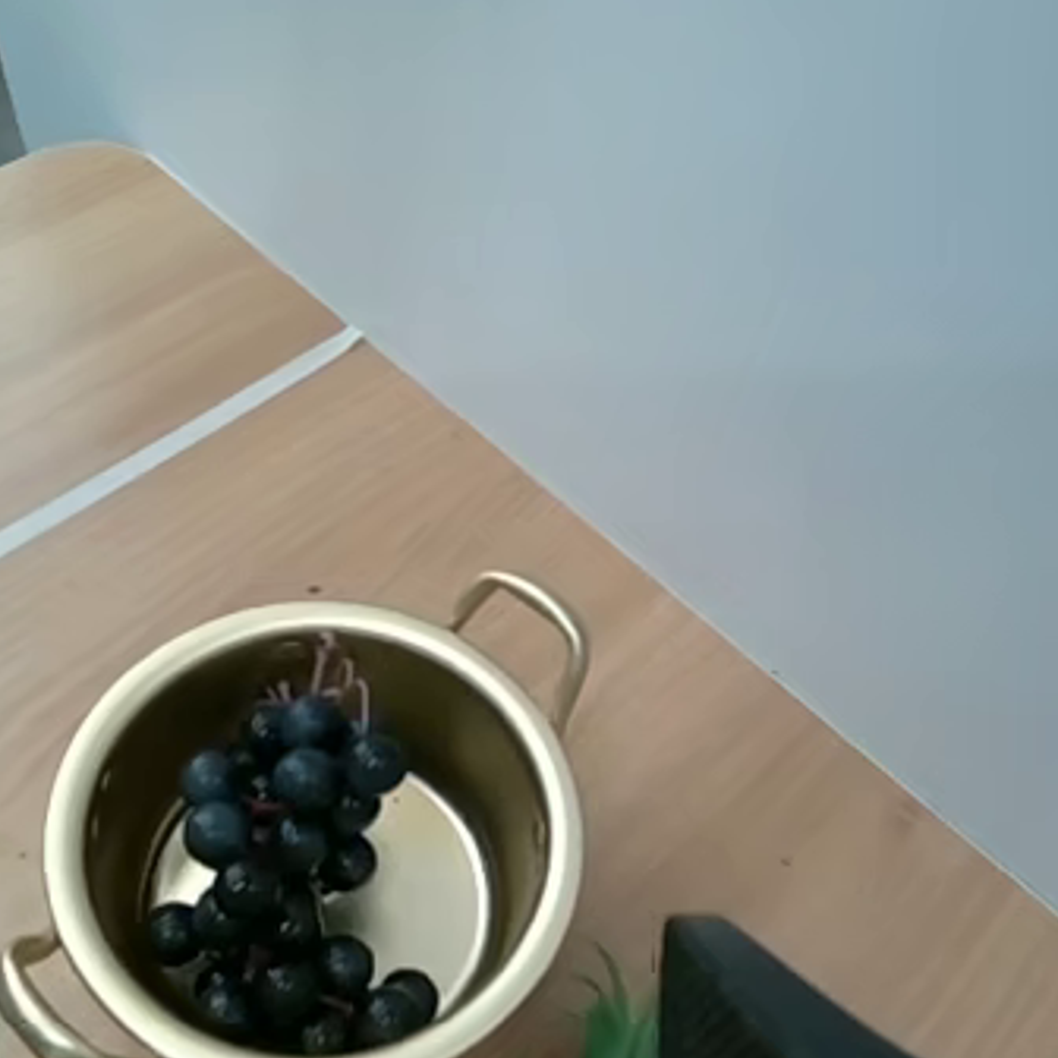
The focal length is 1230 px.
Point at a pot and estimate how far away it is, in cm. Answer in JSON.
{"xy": [477, 839], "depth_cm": 44.7}
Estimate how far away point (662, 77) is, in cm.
37.9
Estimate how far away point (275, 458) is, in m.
0.56
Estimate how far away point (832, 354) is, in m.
0.39
